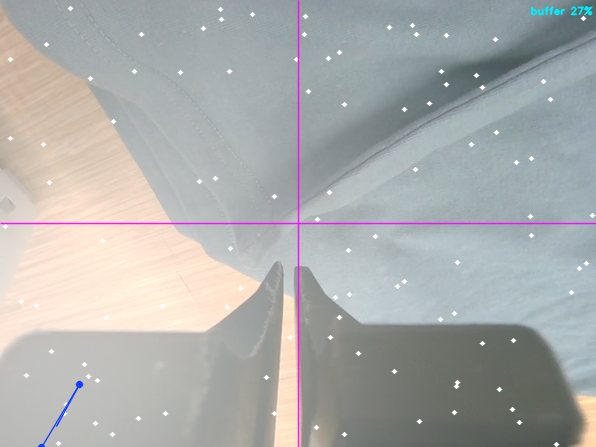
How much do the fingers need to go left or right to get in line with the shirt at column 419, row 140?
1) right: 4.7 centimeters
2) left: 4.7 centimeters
1) right: 4.7 centimeters
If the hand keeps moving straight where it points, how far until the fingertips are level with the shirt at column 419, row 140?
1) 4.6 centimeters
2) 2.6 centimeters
2) 2.6 centimeters
